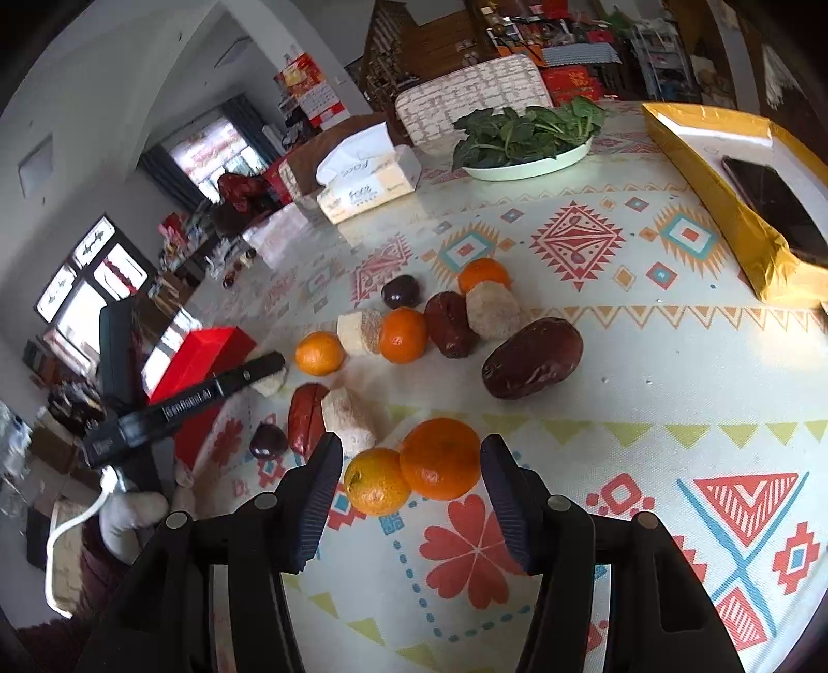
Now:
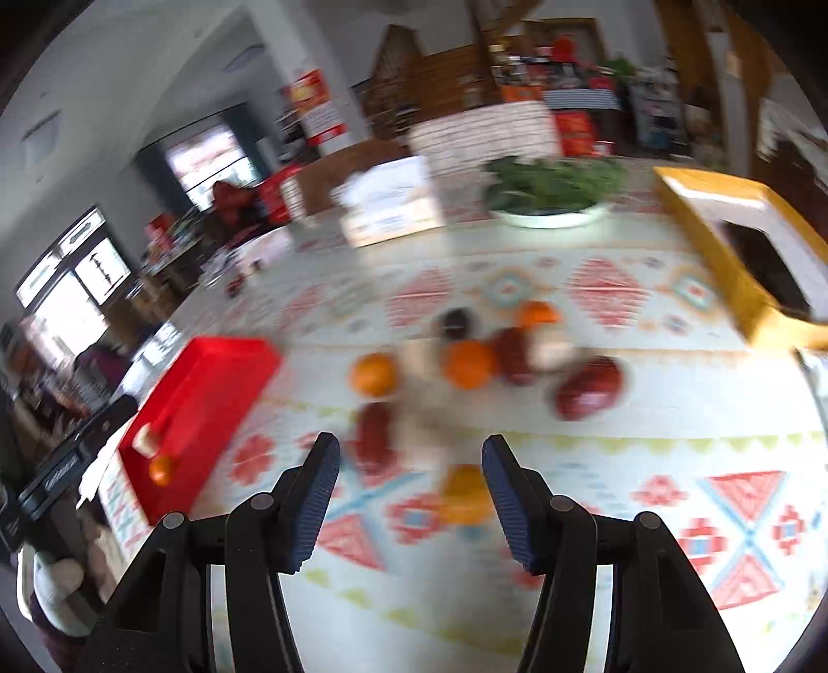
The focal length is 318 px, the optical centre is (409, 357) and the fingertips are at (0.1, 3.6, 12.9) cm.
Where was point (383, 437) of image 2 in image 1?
[310, 420]
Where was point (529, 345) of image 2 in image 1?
[470, 309]
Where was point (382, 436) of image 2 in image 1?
[309, 418]
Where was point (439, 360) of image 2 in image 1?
[375, 332]
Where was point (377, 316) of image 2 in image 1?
[340, 291]
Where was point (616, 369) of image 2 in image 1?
[572, 333]
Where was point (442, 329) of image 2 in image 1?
[385, 300]
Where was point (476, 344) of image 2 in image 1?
[410, 312]
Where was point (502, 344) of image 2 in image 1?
[437, 310]
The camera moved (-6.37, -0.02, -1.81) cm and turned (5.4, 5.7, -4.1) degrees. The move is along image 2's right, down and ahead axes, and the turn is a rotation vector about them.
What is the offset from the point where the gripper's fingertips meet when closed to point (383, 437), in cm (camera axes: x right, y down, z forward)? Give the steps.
Match in image 1: (310, 420)
Lens distortion: small
Without the rotation = (310, 420) rotated by (-5.4, -5.7, 4.1) degrees = (266, 446)
Disparity in x = 266 - 383 = -117 px
Pixels from centre = 266 - 409 = -143 px
Depth = (focal length × move right - pixels from centre × move ahead) / disparity = (318 × (-6.37) - (-143) × (-1.81)) / (-117) = (-2025.66 - 258.83) / (-117) = -2284.49 / (-117) = 19.5 cm
Right of the camera ≈ -1.6 cm
Down from the camera ≈ 5.1 cm
From the fingertips = (right, down, depth) - fingertips = (-1.6, 5.1, 19.5) - (0.1, 3.6, 12.9) = (-1.7, 1.5, 6.6) cm
Between the fingers? no
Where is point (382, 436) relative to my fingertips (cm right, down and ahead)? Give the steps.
Match in image 1: (309, 418)
Lens distortion: small
Without the rotation = (309, 418) rotated by (-5.4, -5.7, 4.1) degrees = (265, 444)
Disparity in x = 265 - 382 = -117 px
Pixels from centre = 265 - 409 = -144 px
Depth = (focal length × move right - pixels from centre × move ahead) / disparity = (318 × (-6.37) - (-144) × (-1.81)) / (-117) = (-2025.66 - 260.64) / (-117) = -2286.3 / (-117) = 19.5 cm
Right of the camera = (x - centre x) × depth / focal length = (382 - 409) × 19.5 / 318 = -1.7 cm
Down from the camera = (y - centre y) × depth / focal length = (436 - 357) × 19.5 / 318 = 4.8 cm
From the fingertips = (right, down, depth) - fingertips = (-1.7, 4.8, 19.5) - (0.1, 3.6, 12.9) = (-1.8, 1.2, 6.6) cm
Between the fingers? no
